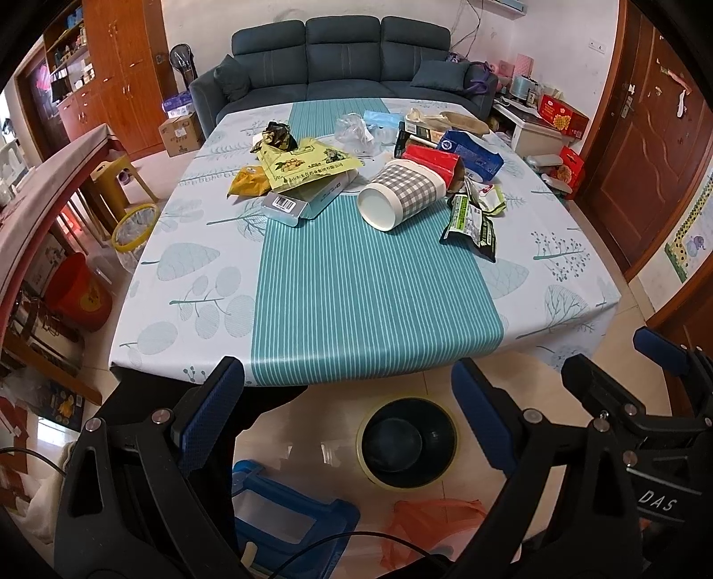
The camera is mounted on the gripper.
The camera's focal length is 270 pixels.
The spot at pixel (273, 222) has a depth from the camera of 34.9 cm.
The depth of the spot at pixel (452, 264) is 31.1 cm.
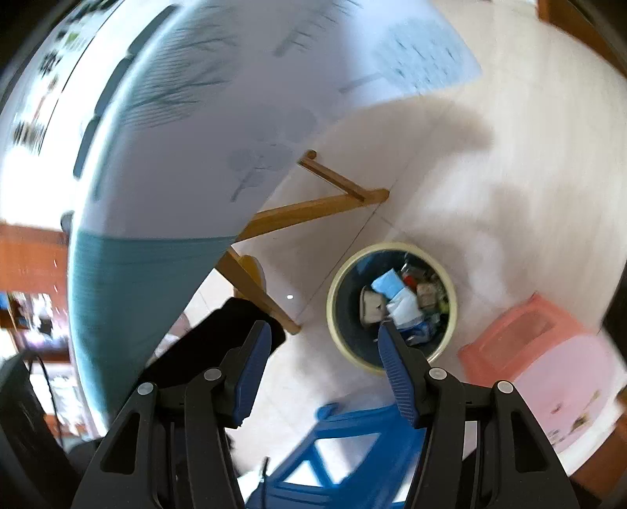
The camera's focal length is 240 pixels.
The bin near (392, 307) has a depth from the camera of 61.0 cm.
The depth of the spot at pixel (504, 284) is 55.2 cm.
